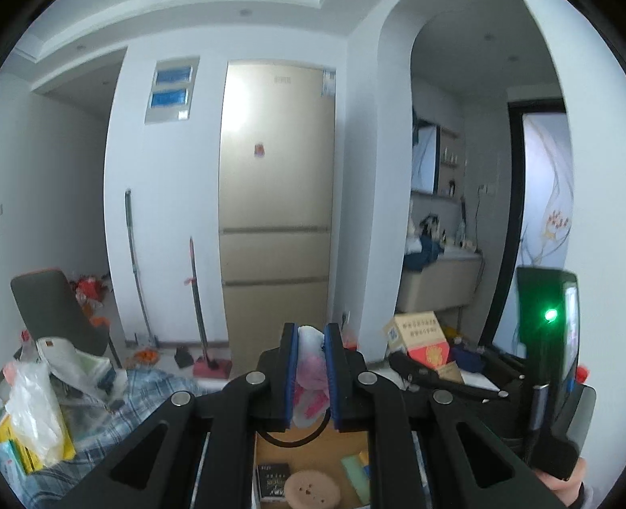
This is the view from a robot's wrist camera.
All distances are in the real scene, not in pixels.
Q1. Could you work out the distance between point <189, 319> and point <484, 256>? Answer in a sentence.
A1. I get 2.41 m.

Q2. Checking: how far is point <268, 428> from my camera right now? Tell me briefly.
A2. Maybe 0.06 m.

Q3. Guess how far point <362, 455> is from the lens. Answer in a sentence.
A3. It's roughly 0.28 m from the lens.

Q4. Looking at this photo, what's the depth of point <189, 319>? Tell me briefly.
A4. Looks like 1.59 m.

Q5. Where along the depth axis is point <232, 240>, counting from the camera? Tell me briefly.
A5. Depth: 1.06 m.

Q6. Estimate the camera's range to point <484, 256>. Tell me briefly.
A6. Somewhere near 1.74 m.

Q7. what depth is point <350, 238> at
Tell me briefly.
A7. Roughly 1.58 m from the viewpoint.

